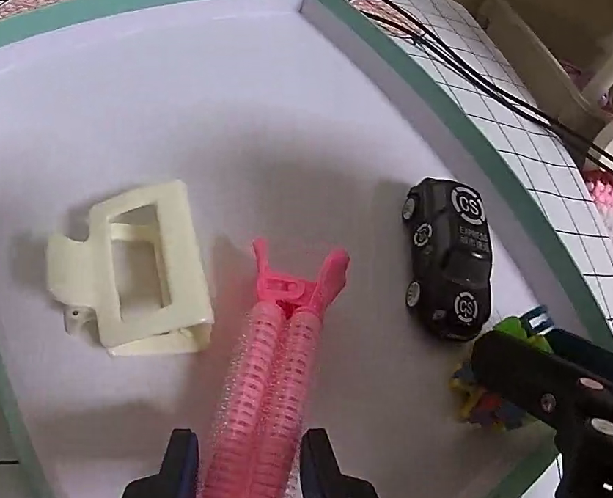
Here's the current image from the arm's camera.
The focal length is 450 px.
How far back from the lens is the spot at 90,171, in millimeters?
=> 183 millimeters
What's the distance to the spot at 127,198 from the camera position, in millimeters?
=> 146 millimeters
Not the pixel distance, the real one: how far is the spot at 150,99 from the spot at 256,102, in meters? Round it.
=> 0.06 meters
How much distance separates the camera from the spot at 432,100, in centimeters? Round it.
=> 25 centimeters
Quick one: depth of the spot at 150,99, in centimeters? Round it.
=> 22 centimeters
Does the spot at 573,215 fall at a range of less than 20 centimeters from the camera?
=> no
